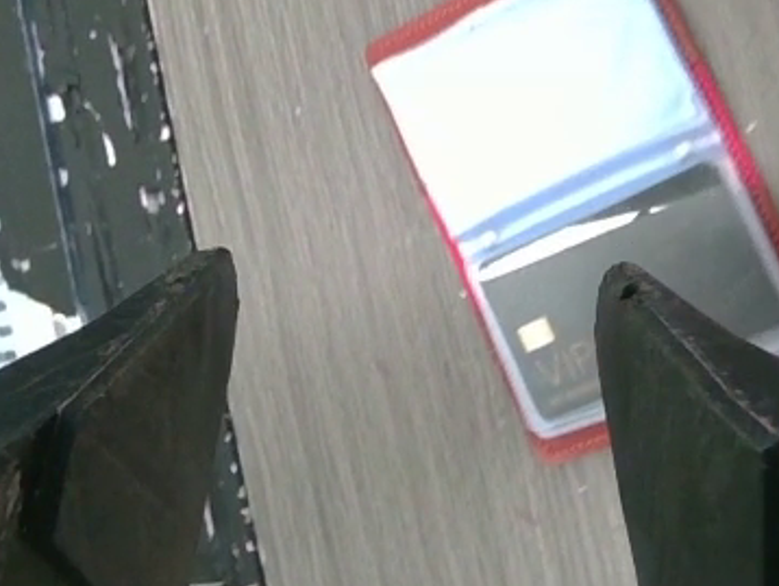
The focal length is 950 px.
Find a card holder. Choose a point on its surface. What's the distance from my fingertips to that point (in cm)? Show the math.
Where the fingertips would meet: pixel (411, 283), depth: about 14.9 cm
Card holder: pixel (566, 125), depth: about 30.6 cm
Forward = object depth - fingertip depth = 30.6 - 14.9 = 15.7 cm
Right of the fingertips: about 4.7 cm
Down from the fingertips: about -3.2 cm
Total distance = sqrt(forward^2 + right^2 + down^2) = sqrt(15.7^2 + 4.7^2 + (-3.2)^2) = 16.7 cm
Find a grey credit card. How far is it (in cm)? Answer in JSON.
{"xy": [675, 232], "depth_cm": 29.3}
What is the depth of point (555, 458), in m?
0.315
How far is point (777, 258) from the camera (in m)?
0.284
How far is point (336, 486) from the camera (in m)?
0.351
